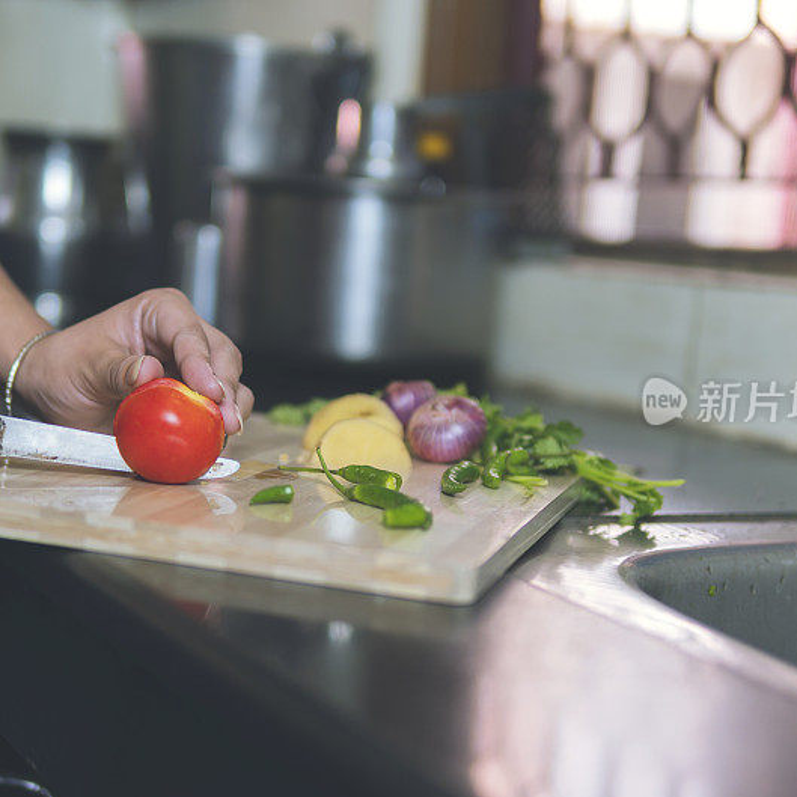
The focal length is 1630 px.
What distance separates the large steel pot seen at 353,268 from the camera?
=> 60.4 inches
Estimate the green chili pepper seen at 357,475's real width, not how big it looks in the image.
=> 0.5 inches
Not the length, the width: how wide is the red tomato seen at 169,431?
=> 2.6 inches
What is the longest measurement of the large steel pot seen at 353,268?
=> 11.0 inches
